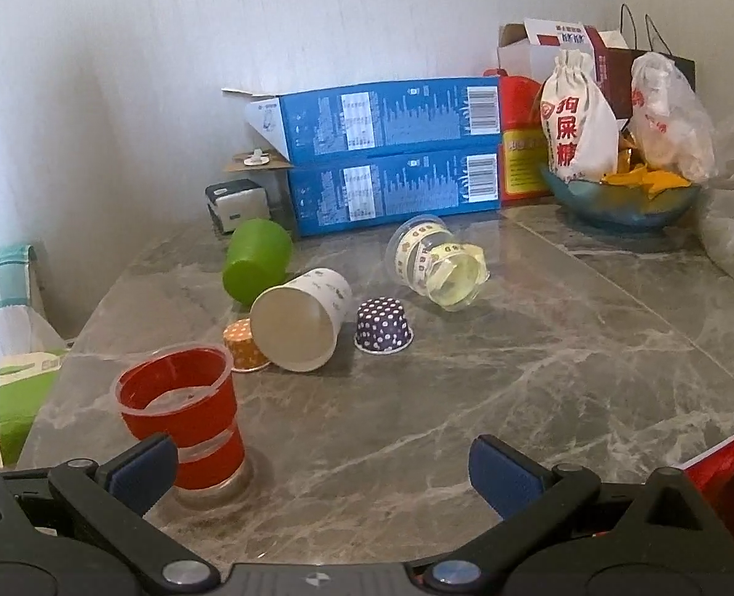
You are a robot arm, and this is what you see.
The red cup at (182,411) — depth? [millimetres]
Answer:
Approx. 217 mm.
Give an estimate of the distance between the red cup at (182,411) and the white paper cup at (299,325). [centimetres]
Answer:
Approx. 14 cm.
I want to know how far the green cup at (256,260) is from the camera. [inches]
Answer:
Approx. 18 in.
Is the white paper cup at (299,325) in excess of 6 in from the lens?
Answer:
Yes.
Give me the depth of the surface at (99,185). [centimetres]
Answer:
Approx. 77 cm.
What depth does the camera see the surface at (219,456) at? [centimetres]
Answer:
Approx. 24 cm.
